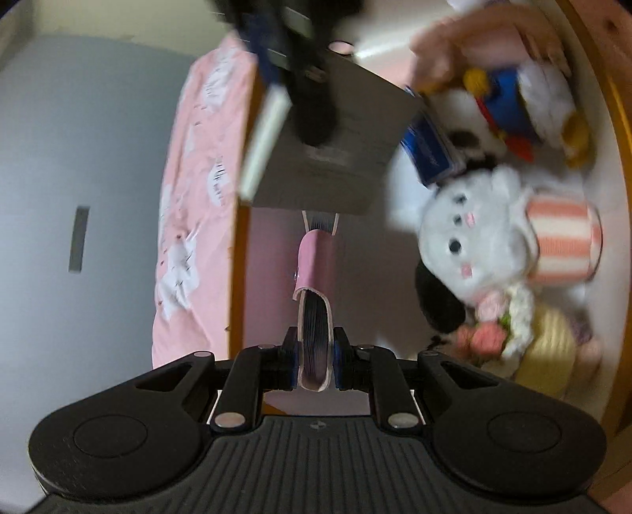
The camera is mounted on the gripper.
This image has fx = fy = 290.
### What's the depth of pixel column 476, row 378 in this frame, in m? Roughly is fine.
0.07 m

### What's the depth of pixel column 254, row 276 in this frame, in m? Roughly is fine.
0.22 m

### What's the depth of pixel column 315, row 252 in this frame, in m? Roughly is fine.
0.15 m

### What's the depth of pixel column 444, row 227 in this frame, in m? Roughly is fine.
0.13 m

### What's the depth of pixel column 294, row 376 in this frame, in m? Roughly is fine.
0.10 m

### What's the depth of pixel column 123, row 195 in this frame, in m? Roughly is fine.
1.65 m

